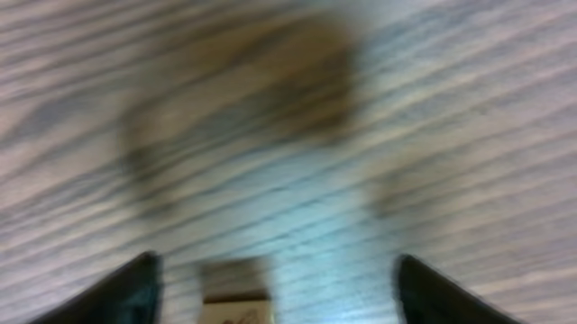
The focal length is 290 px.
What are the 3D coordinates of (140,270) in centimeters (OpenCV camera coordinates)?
(-4.0, 3.0, 7.9)

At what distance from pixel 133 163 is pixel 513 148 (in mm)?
131

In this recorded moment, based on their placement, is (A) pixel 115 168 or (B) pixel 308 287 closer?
(A) pixel 115 168

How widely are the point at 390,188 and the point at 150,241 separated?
0.094 metres

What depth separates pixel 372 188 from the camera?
10.6 cm

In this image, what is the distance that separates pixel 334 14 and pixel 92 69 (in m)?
0.075

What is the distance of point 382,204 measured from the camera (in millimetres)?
108

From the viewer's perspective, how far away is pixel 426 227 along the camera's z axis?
4.41 inches

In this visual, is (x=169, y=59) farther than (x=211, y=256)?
No

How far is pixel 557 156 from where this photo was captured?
0.101 metres

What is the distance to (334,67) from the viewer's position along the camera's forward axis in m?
0.089

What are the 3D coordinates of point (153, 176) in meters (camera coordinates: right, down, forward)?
(-0.047, 0.006, 0.103)

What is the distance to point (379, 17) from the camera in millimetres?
84

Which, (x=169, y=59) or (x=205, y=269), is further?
(x=205, y=269)

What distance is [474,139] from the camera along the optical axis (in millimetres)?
99

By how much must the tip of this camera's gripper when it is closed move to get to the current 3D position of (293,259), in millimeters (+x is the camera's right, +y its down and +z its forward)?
(3, 5, 23)

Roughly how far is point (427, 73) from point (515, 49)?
0.086 feet

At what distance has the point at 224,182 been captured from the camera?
0.342 feet

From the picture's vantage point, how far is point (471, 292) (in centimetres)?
12.5

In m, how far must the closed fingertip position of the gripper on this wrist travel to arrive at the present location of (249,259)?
0.028

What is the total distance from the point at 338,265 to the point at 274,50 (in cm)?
8.6

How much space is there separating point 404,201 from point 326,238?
0.106 ft

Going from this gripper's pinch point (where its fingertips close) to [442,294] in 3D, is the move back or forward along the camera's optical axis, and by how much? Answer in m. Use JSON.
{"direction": "back", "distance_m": 0.022}

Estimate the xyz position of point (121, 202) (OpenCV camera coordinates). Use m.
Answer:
(-0.061, 0.016, 0.107)

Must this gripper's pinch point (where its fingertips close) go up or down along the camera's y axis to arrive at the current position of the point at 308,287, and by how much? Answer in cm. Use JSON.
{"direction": "down", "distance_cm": 1.9}
